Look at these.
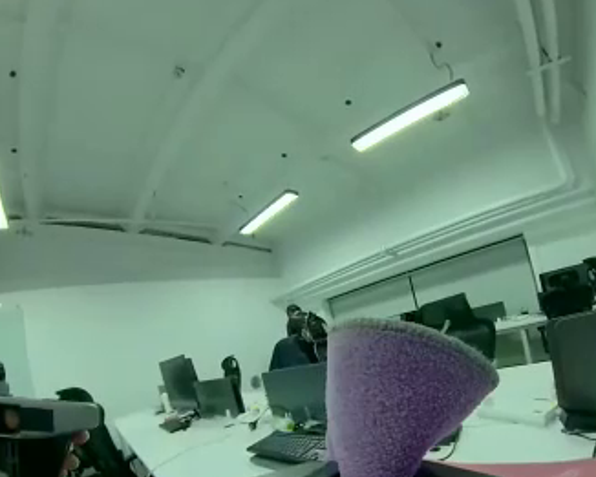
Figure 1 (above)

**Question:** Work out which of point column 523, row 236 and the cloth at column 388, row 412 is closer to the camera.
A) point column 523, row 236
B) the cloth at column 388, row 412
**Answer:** B) the cloth at column 388, row 412

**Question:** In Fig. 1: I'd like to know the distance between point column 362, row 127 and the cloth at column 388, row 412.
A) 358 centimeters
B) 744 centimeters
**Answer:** A) 358 centimeters

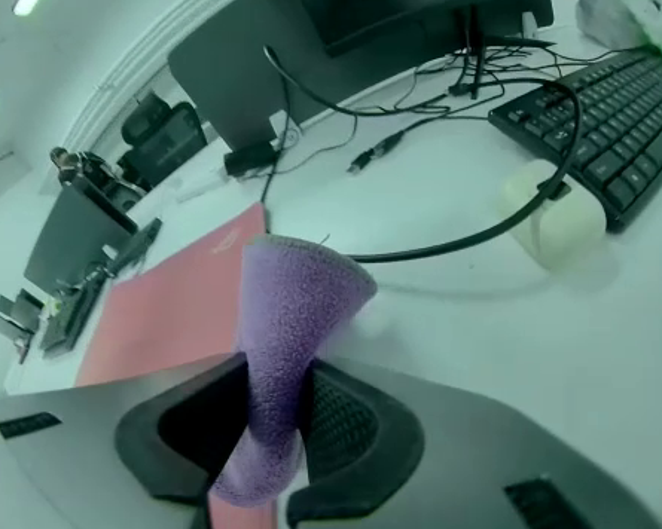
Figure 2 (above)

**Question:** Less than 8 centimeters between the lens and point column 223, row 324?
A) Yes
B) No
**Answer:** B) No

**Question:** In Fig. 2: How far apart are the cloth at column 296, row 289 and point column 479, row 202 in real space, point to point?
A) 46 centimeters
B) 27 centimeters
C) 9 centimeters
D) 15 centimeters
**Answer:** D) 15 centimeters

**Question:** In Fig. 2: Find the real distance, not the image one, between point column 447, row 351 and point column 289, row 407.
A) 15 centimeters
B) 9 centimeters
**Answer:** B) 9 centimeters

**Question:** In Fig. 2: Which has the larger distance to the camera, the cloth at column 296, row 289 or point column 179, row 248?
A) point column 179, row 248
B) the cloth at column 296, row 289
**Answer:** A) point column 179, row 248

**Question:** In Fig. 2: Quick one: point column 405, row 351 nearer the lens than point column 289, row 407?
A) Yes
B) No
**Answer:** B) No

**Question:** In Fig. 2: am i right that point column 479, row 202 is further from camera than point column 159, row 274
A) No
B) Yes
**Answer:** A) No

